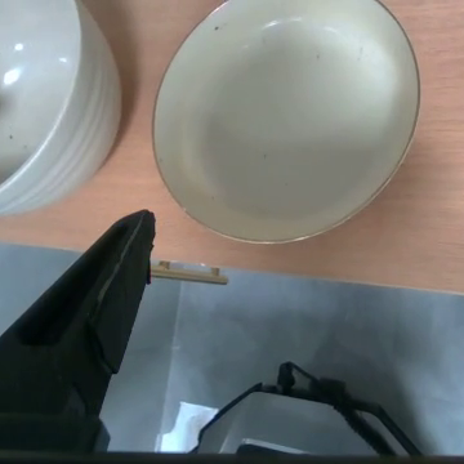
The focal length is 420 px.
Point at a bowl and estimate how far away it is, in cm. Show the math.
Pixel: (286, 107)
Edge pixels: (154, 121), (415, 121)
Apparent size = 415 − 154 = 261 px
Physical size ≈ 15.0 cm
Distance = focal length × physical size ÷ apparent size = 420 × 15.0 ÷ 261 = 24.1 cm
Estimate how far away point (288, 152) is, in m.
0.248
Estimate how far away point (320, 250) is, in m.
0.230
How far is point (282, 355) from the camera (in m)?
1.016
